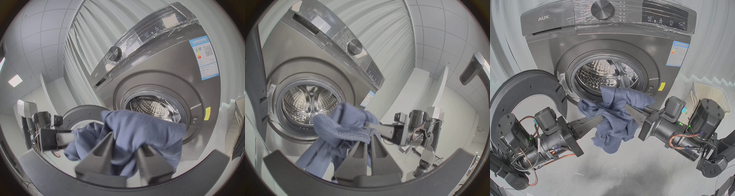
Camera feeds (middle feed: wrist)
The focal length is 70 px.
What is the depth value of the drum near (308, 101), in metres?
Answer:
approx. 0.430 m
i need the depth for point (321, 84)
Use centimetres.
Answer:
approx. 21.2 cm
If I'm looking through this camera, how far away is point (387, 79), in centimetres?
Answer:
approx. 149.0 cm
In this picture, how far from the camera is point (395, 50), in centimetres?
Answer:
approx. 117.1 cm
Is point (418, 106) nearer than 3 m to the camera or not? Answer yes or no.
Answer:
yes
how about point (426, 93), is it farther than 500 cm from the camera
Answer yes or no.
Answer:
no
